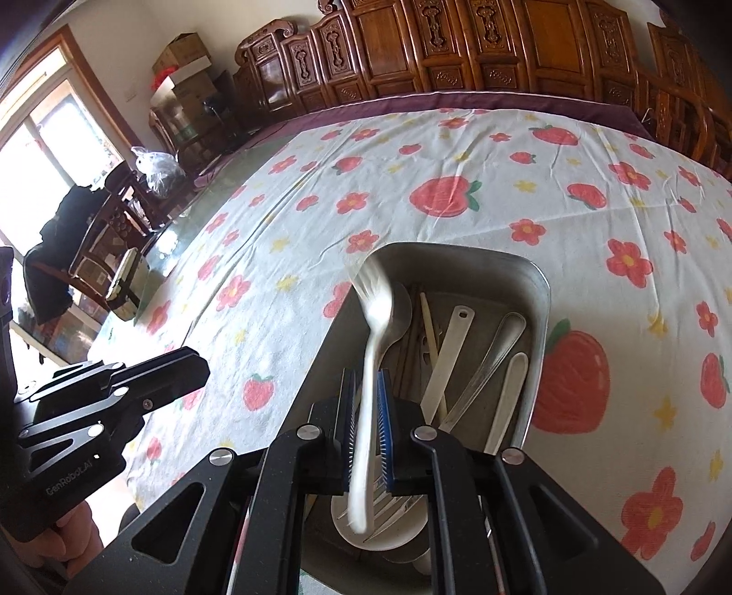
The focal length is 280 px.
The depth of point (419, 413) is 94 mm.
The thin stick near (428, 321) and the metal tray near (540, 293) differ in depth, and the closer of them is the metal tray.
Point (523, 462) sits 61 mm from the camera.
